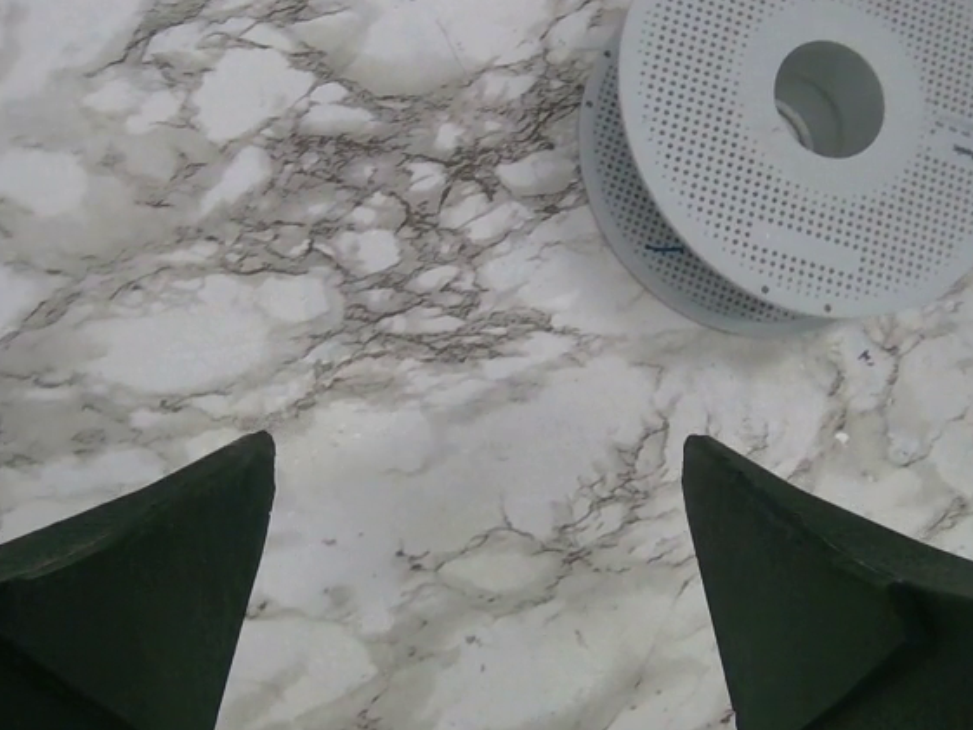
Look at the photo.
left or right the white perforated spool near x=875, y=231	Right.
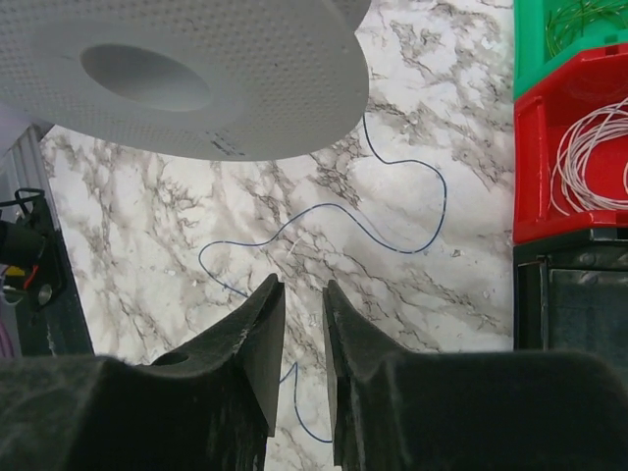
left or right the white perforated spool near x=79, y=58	Left.
